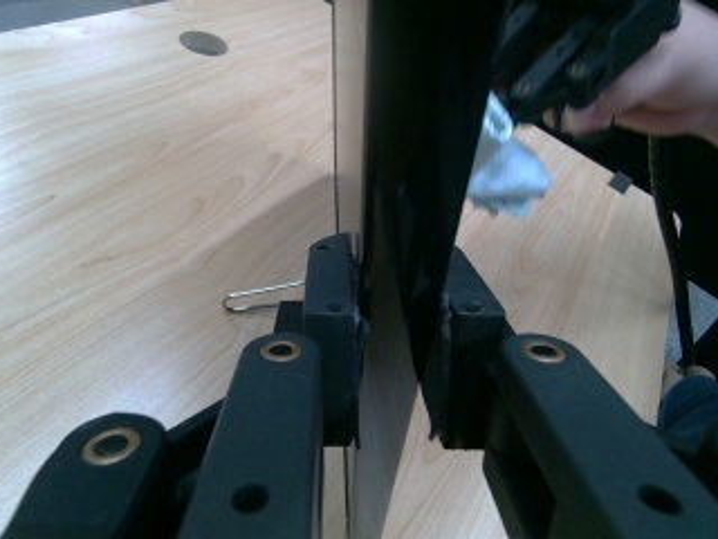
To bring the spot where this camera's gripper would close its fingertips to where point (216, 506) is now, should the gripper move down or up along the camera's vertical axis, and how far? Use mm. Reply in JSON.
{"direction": "down", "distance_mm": 18}

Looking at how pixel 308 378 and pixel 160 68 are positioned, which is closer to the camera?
pixel 308 378

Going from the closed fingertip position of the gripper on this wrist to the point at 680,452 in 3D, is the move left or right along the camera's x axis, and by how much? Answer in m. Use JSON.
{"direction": "right", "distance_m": 0.037}

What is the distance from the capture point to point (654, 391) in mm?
370

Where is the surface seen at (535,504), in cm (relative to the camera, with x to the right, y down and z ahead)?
(2.4, 3.2, 6.9)

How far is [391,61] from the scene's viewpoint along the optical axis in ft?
0.20

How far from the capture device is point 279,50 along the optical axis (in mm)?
529

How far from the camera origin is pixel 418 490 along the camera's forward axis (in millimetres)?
258

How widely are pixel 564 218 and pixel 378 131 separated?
46.9cm

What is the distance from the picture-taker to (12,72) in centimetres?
36.5

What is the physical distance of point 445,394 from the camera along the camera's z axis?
0.271ft

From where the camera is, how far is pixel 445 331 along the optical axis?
0.264 feet

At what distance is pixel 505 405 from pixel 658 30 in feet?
0.70

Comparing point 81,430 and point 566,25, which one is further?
point 566,25

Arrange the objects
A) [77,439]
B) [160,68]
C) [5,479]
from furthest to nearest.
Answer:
[160,68], [5,479], [77,439]

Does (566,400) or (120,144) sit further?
(120,144)

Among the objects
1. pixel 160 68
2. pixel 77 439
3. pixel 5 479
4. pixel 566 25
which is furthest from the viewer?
pixel 160 68

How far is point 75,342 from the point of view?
247mm

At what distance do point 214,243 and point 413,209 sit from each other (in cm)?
27.2

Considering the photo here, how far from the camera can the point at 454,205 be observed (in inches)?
2.83

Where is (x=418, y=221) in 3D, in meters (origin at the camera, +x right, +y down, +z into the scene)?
(0.009, -0.007, 0.073)

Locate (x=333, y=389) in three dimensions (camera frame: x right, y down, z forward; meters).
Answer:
(-0.005, 0.020, 0.083)

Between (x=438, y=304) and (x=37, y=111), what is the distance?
1.275 feet

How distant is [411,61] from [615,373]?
0.38m

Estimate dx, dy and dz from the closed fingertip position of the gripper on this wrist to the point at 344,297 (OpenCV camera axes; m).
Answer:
(-0.006, -0.001, -0.027)

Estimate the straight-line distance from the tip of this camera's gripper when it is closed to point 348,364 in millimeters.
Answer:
33

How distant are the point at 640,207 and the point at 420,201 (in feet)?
1.90
